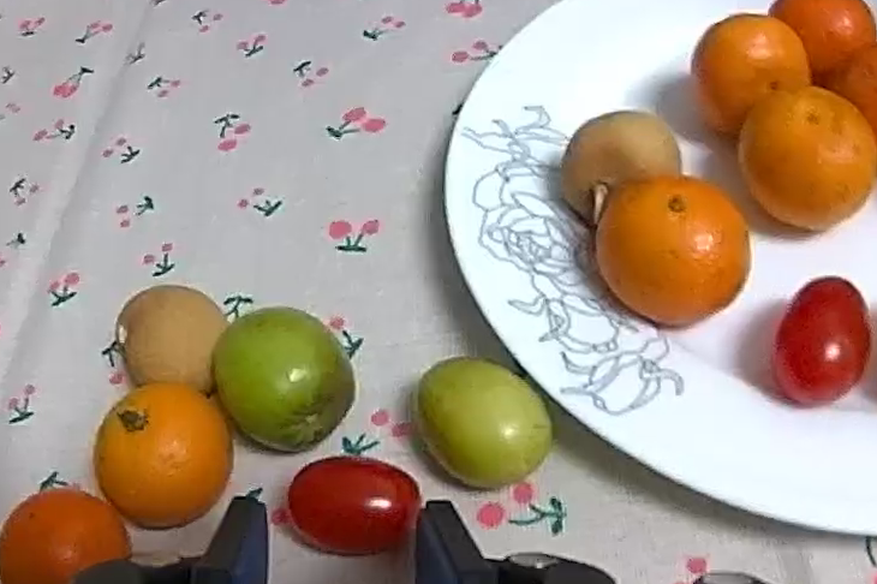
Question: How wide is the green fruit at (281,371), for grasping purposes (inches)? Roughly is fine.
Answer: about 1 inch

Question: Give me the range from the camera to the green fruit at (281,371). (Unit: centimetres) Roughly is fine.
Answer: about 19 centimetres

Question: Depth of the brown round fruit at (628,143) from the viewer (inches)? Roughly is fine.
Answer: about 8 inches

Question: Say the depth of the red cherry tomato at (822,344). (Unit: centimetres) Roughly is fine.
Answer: about 16 centimetres

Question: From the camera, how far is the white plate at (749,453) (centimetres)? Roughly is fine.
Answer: about 16 centimetres

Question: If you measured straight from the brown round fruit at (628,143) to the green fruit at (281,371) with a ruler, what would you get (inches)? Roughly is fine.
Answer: about 4 inches

